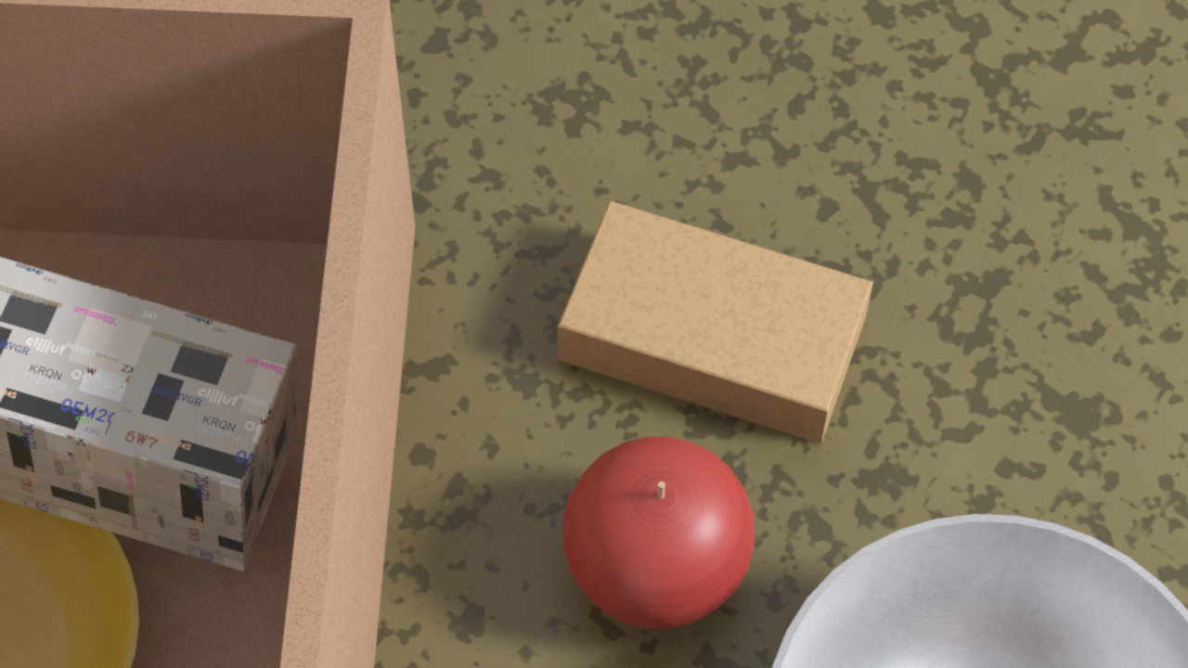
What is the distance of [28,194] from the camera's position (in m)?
1.051

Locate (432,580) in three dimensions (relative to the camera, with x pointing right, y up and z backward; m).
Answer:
(-0.063, -0.097, -1.008)

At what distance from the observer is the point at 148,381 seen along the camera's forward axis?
93.2cm

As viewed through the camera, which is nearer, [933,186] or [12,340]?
[12,340]

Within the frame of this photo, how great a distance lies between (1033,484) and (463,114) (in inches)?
11.49

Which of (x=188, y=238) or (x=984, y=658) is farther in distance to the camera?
(x=188, y=238)

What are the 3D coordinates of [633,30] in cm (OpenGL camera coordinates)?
(1.7, 13.4, -113.0)

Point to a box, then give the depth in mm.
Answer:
(714, 321), 1027 mm

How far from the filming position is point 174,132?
1003 mm

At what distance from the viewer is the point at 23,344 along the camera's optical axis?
36.76 inches

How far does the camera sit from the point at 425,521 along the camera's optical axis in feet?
3.346

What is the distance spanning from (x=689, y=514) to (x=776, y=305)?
119mm

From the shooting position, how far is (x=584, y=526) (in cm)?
95.9

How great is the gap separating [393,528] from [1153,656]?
0.979 ft

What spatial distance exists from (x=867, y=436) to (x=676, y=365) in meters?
0.085

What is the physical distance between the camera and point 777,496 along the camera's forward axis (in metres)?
1.025

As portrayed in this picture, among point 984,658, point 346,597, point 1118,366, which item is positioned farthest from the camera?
point 1118,366

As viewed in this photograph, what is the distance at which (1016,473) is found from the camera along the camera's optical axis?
3.381 ft
